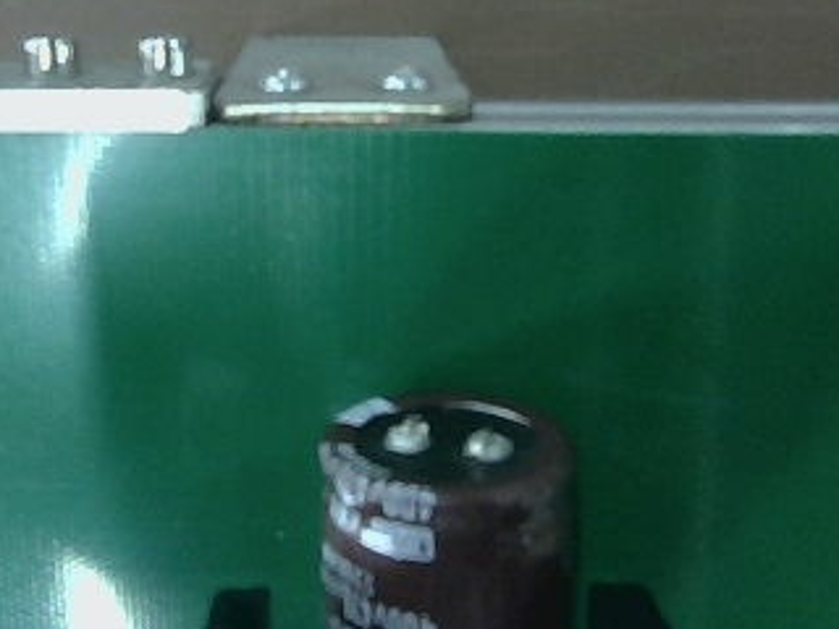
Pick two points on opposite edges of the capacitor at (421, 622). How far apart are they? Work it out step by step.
Real size ≈ 3.0 cm
Opposite edges: (326, 622), (572, 622)
Size in pixels = 572 - 326 = 246 px
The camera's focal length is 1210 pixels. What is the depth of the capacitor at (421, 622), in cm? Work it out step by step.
Depth = focal length * real size / size in pixels = 1210 * 3.0 / 246 = 14.8 cm
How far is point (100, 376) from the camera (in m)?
0.17
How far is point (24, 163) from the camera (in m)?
0.16
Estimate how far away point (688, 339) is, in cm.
16.3
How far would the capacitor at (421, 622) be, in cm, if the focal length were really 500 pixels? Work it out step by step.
Depth = focal length * real size / size in pixels = 500 * 3.0 / 246 = 6.1 cm
